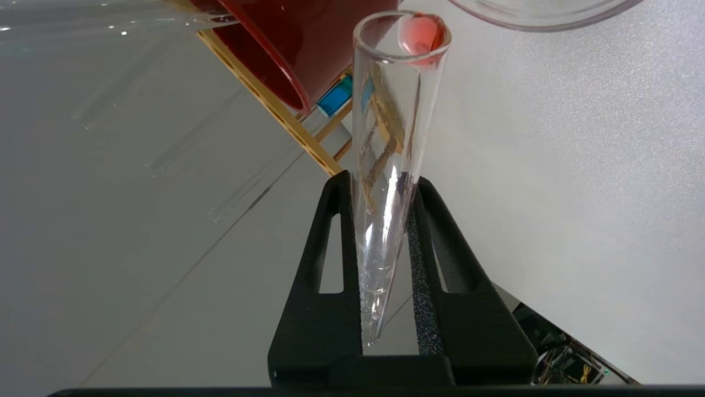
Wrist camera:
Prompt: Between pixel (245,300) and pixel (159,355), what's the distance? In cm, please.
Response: Around 16 cm.

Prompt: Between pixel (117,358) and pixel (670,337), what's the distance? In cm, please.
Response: Around 69 cm.

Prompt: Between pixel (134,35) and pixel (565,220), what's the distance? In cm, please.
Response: Around 50 cm.

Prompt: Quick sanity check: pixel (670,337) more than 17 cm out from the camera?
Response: Yep.

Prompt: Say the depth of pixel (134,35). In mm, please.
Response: Around 421 mm.

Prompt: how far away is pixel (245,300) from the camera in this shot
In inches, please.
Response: Around 24 in.

